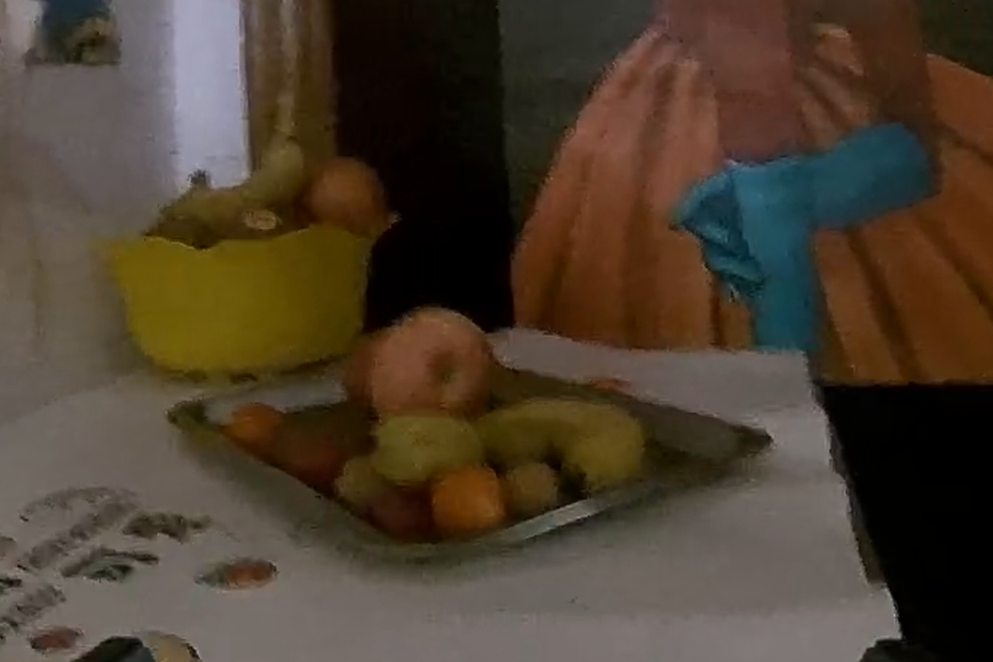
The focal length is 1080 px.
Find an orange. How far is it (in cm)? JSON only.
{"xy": [467, 497], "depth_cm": 40.2}
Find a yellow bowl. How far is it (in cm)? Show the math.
Position in the image: (241, 306)
Opposite edges: (126, 310), (365, 296)
Span in the image = sqrt((365 - 126)**2 + (310 - 296)**2) = 239 px
Actual span ~ 16.7 cm
Depth = focal length * actual span / span in the image = 1080 * 16.7 / 239 = 75.5 cm
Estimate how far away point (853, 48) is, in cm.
94.6
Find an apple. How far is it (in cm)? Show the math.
Position in the image: (435, 359)
Opposite edges: (366, 363), (494, 361)
Span in the image = sqrt((494 - 366)**2 + (363 - 361)**2) = 128 px
Actual span ~ 6.5 cm
Depth = focal length * actual span / span in the image = 1080 * 6.5 / 128 = 54.8 cm
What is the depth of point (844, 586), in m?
0.352
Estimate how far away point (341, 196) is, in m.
0.724
